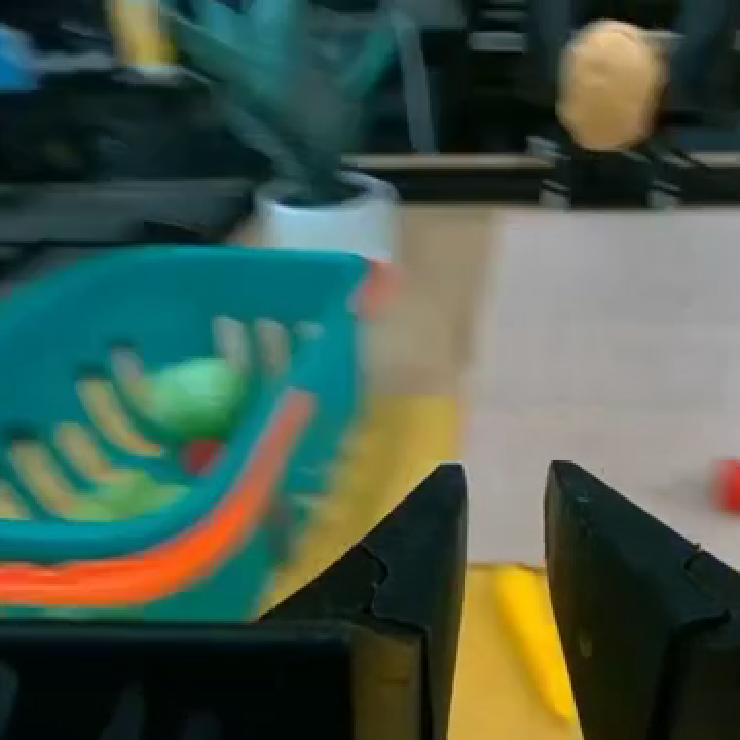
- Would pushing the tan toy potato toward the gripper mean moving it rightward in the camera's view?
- No.
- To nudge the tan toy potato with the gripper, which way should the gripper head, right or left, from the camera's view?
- Right.
